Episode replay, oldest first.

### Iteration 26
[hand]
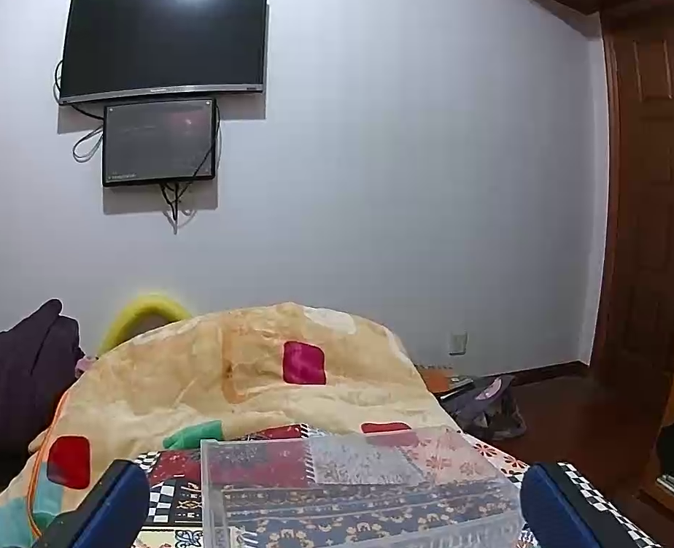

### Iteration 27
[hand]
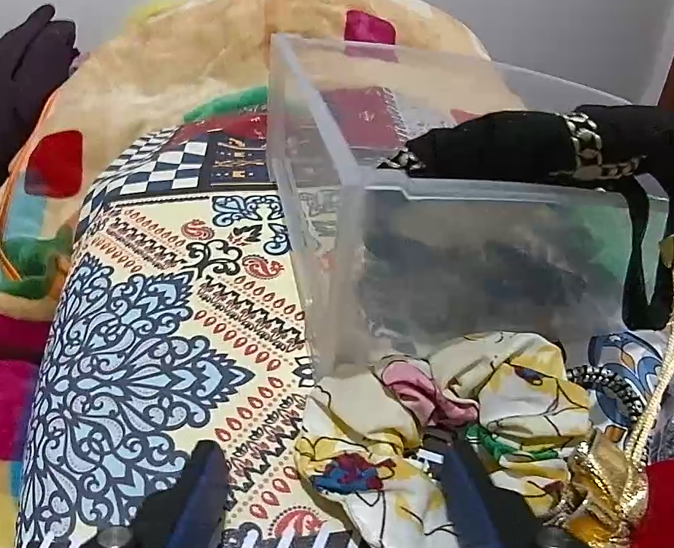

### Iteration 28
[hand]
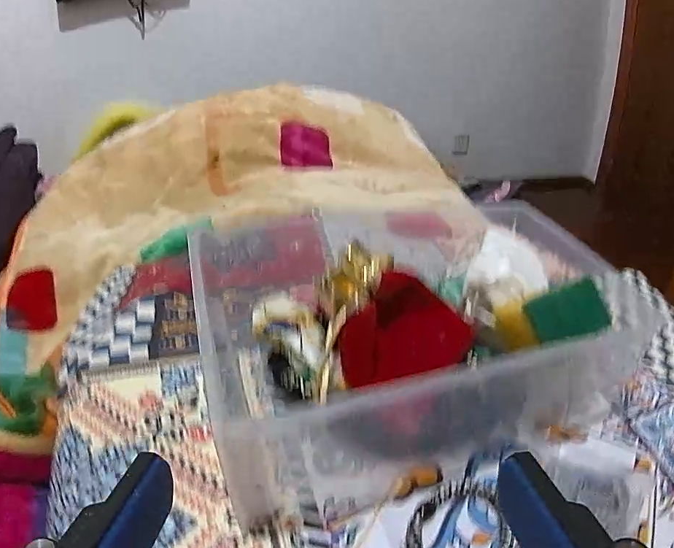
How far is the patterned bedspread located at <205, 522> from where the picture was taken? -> roughly 18 centimeters
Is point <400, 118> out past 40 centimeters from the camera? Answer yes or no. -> yes
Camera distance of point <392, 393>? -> roughly 16 centimeters
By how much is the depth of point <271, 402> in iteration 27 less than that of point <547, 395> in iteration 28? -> 7 centimeters
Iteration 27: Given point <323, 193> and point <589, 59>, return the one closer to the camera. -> point <323, 193>
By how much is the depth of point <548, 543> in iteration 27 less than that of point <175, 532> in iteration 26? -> 27 centimeters
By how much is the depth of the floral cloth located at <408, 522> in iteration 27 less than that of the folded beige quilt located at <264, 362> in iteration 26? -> 71 centimeters
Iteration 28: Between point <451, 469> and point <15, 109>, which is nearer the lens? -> point <451, 469>
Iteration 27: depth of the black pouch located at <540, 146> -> roughly 11 centimeters
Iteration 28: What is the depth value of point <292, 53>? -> roughly 137 centimeters
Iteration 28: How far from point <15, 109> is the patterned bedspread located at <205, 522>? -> roughly 149 centimeters
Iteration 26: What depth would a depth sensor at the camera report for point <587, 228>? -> roughly 210 centimeters
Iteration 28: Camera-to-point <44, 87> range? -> roughly 111 centimeters
